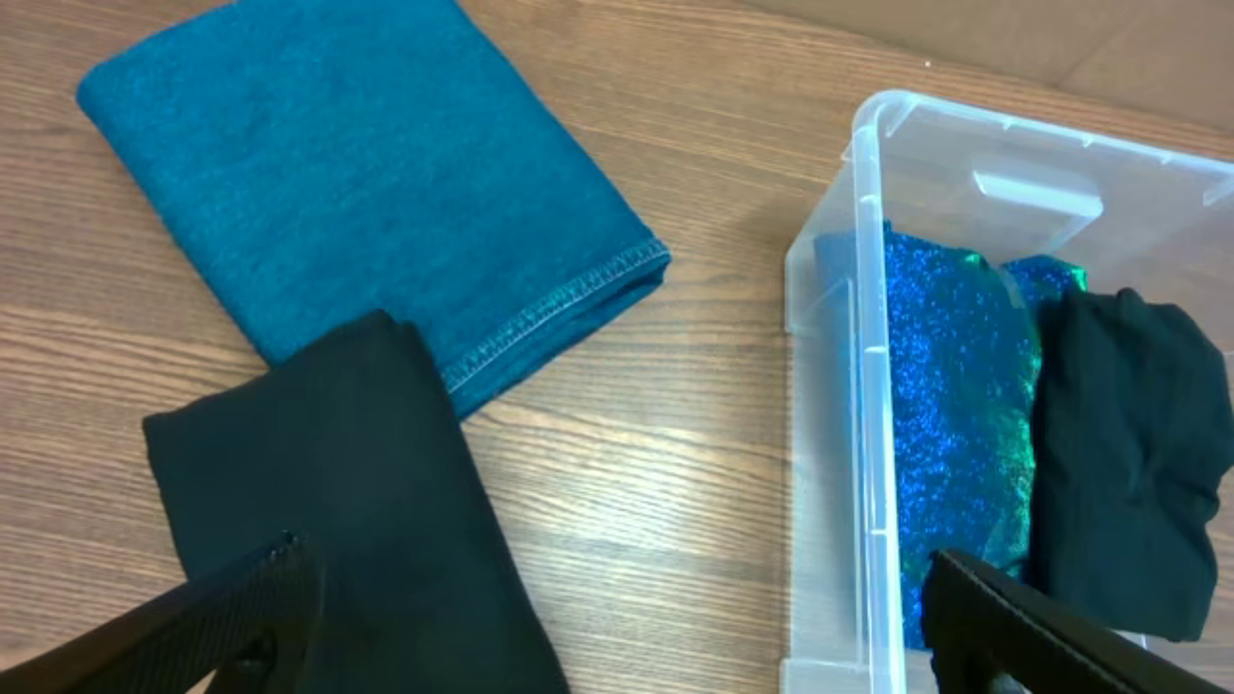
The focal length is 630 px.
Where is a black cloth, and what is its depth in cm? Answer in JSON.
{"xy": [319, 453], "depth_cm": 28.2}
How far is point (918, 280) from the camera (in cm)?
39.6
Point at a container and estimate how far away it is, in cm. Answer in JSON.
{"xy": [1009, 186], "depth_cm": 38.1}
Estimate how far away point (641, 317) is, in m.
0.416
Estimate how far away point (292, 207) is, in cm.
34.7
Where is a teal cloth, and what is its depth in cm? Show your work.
Position in the image: (361, 172)
Edges: (216, 292), (518, 75)
Span in the image = sqrt((518 - 216)^2 + (292 - 75)^2) = 372 px
True span ≈ 22.2 cm
Depth = focal length * true span / span in the image = 630 * 22.2 / 372 = 37.6 cm
